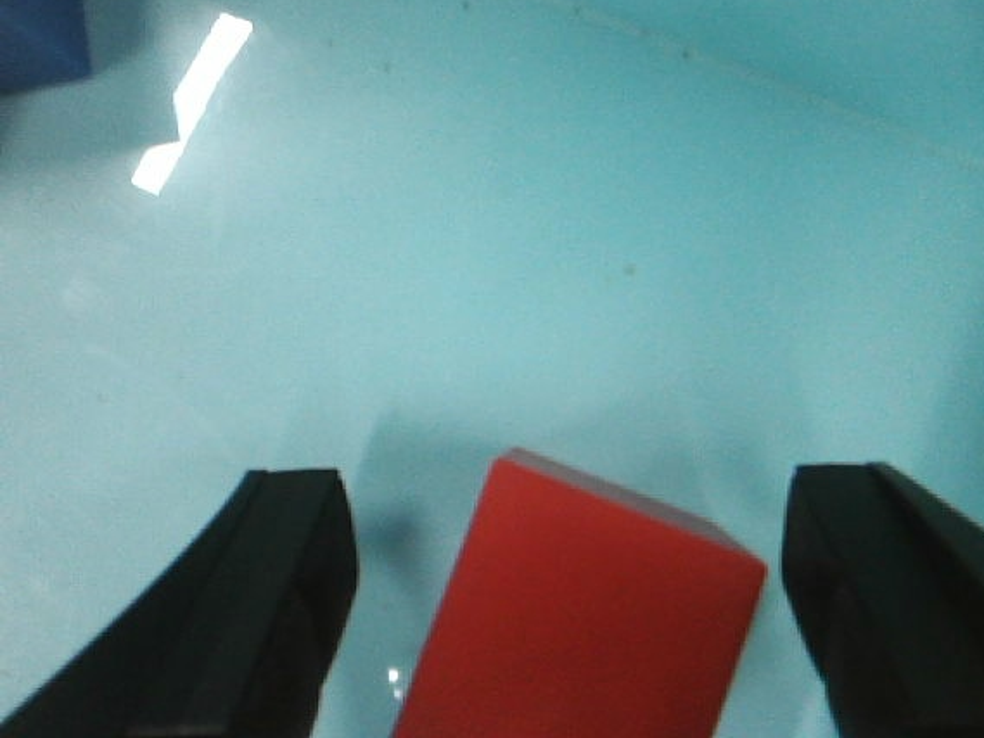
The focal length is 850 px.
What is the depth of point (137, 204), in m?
0.155
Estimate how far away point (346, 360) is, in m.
0.152
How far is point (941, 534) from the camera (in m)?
0.090
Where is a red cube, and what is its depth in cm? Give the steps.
Position in the image: (597, 607)
Endpoints: (446, 589), (726, 688)
Span in the image = sqrt((726 - 446)^2 + (688 - 589)^2) = 297 px
True span ≈ 3.8 cm
Depth = focal length * true span / span in the image = 850 * 3.8 / 297 = 10.9 cm
